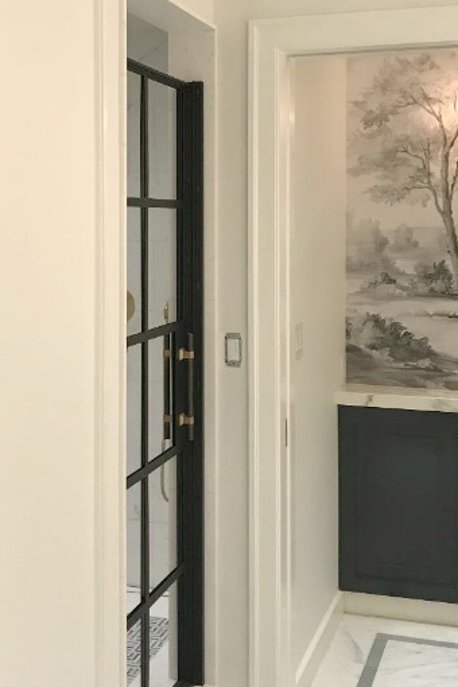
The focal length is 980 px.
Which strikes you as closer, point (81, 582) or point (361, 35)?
point (81, 582)

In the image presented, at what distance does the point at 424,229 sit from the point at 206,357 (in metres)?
1.41

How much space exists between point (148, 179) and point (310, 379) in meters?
1.12

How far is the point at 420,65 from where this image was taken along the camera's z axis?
3872mm

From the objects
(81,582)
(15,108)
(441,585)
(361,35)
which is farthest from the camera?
(441,585)

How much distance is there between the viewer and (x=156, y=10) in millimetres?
2578

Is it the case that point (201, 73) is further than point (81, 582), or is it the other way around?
point (201, 73)

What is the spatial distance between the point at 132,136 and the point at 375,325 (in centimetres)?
177

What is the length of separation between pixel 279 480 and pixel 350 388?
1159 millimetres

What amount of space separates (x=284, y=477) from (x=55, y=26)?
1625mm

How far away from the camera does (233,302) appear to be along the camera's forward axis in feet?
9.71

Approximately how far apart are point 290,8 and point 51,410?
4.89 feet

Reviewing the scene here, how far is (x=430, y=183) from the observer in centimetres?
394

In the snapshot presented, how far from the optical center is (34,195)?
6.11 feet

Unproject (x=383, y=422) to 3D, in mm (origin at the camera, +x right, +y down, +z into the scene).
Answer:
(608, 307, 3907)

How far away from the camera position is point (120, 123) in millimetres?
2214

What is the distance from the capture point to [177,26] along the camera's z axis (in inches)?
110

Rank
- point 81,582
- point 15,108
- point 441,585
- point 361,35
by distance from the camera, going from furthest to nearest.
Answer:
point 441,585 > point 361,35 > point 81,582 > point 15,108

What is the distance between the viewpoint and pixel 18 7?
1760mm

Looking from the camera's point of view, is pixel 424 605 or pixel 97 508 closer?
pixel 97 508

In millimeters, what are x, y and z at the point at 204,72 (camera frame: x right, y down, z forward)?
(-75, -814, 2878)

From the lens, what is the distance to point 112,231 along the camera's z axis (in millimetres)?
2198

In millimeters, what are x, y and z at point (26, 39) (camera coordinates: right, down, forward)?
(-381, -570, 1796)
